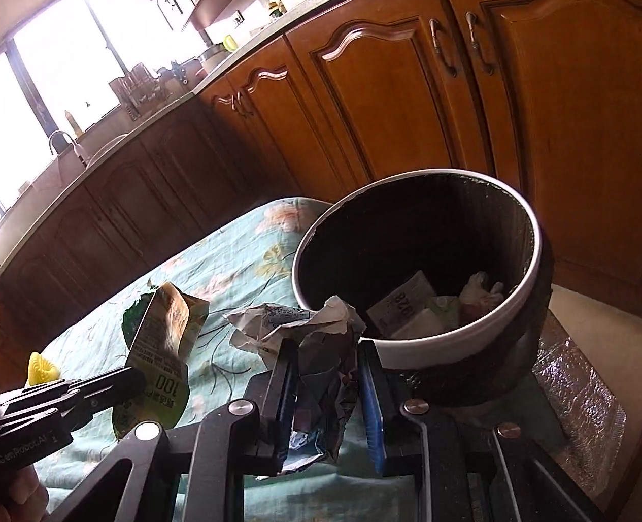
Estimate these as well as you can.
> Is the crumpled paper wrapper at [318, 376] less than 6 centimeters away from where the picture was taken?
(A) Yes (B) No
B
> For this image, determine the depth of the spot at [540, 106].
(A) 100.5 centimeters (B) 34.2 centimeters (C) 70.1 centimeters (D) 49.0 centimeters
B
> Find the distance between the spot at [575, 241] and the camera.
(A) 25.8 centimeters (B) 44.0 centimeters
B
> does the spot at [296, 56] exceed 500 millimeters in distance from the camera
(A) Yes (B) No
A
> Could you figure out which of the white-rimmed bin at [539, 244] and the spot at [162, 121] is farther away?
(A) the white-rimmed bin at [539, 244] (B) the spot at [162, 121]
B
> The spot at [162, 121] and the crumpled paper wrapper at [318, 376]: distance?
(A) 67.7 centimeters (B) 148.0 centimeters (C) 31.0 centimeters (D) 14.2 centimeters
B
